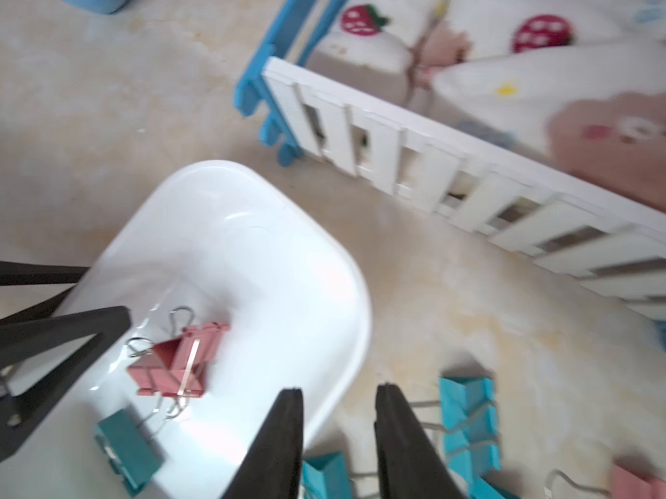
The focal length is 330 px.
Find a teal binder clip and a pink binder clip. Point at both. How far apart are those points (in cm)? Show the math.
Teal binder clip: at (466, 396), depth ≈ 20.1 cm
Pink binder clip: at (637, 494), depth ≈ 18.6 cm
Gap across the image ≈ 10.3 cm
Depth gap = 20.1 - 18.6 = 1.5 cm
Straight-line distance = √(gap across the image² + depth gap²) = √(10.3² + 1.5²) = 10.4 cm
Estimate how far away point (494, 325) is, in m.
0.229
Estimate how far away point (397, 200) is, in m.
0.255
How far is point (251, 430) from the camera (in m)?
0.235
